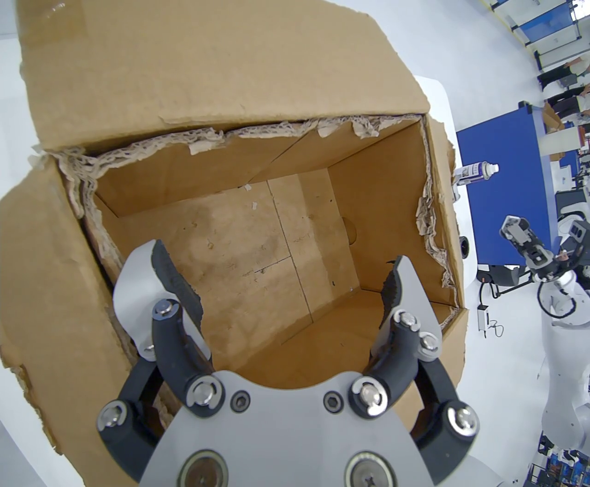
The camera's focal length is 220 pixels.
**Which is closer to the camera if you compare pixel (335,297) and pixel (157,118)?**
pixel (157,118)

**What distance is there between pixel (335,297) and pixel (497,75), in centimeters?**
474.3

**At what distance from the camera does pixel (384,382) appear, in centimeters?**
6.3

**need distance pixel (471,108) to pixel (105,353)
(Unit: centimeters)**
342.0

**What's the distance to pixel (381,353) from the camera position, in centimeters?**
7.6

